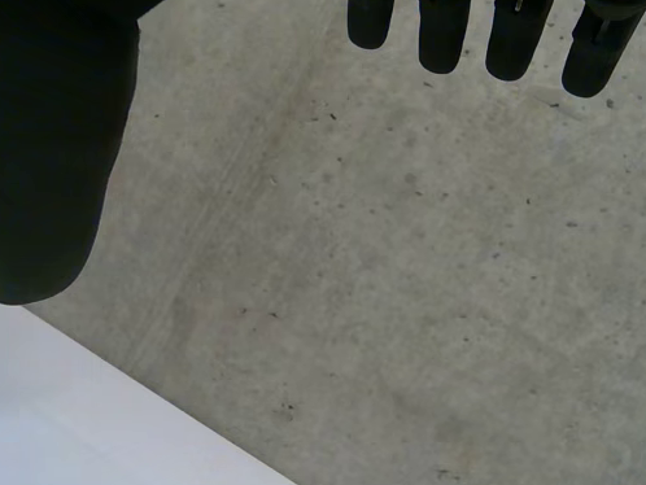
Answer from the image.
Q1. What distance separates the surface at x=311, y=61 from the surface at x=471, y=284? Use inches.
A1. 13.8 inches or so.

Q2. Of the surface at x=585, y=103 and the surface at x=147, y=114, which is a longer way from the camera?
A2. Probably the surface at x=147, y=114.

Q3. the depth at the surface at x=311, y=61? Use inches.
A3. It's 26.3 inches away.

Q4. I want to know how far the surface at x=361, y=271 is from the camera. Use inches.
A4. Approximately 25.1 inches.

